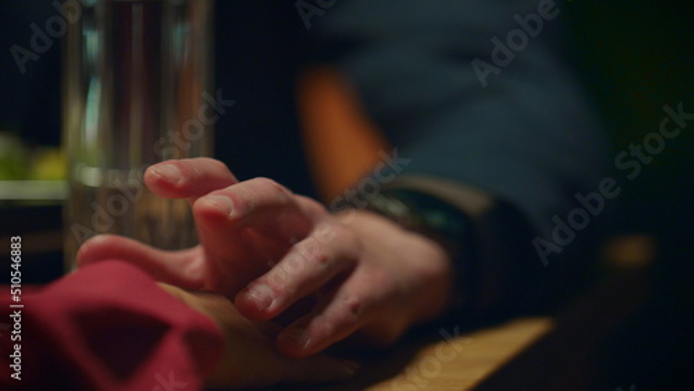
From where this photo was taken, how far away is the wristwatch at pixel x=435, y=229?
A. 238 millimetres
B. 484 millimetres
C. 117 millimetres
B. 484 millimetres

